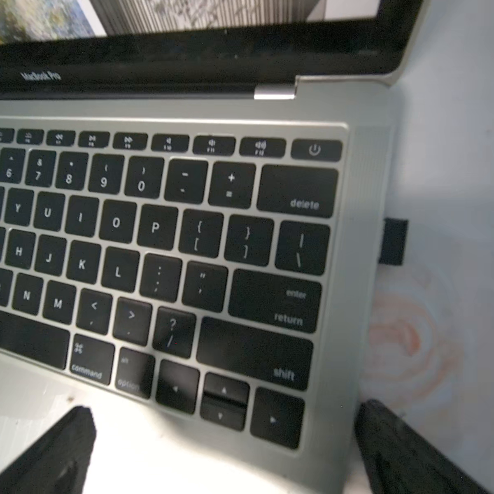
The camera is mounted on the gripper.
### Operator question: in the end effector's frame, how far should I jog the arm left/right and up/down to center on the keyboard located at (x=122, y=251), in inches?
In the gripper's frame, pointing the fingers straight at the keyboard located at (x=122, y=251) calls for a shift of 1.6 inches to the left and 1.4 inches up.

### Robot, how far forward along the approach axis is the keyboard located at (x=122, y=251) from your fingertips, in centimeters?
4.4 centimeters more.

